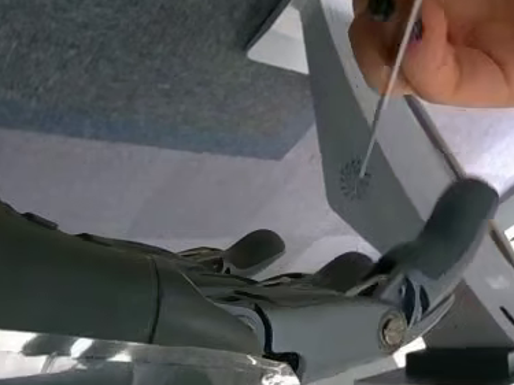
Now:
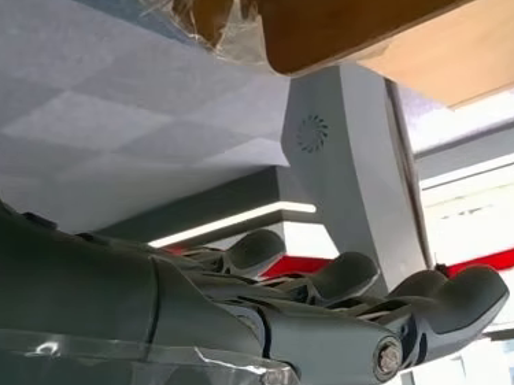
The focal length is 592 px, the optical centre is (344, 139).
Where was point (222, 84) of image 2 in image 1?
[266, 187]
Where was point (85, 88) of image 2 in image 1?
[137, 232]
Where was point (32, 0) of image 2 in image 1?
[60, 152]
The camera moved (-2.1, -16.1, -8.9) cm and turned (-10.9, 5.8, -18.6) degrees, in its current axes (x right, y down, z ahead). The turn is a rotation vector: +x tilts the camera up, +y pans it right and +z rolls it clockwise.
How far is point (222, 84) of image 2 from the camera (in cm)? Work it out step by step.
In image 1: (266, 187)
Lens distortion: small
With the camera's turn undone = (266, 187) rotated by (10.9, -5.8, 18.6) degrees = (211, 38)
Disparity in y = 38 - 84 = -46 px
Pixels from centre = 38 - 139 = -101 px
Depth = (focal length · move down - pixels from centre · move ahead) / disparity = (592 · (-16.1) - (-101) · (-8.9)) / (-46) = (-9531.2 - 898.9) / (-46) = -10430.1 / (-46) = 226.7 cm
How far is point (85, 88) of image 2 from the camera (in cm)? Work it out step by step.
In image 1: (137, 232)
Lens distortion: small
With the camera's turn undone = (137, 232) rotated by (10.9, -5.8, 18.6) degrees = (67, 38)
Disparity in y = 38 - 88 = -50 px
Pixels from centre = 38 - 139 = -101 px
Depth = (focal length · move down - pixels from centre · move ahead) / disparity = (592 · (-16.1) - (-101) · (-8.9)) / (-50) = (-9531.2 - 898.9) / (-50) = -10430.1 / (-50) = 208.6 cm
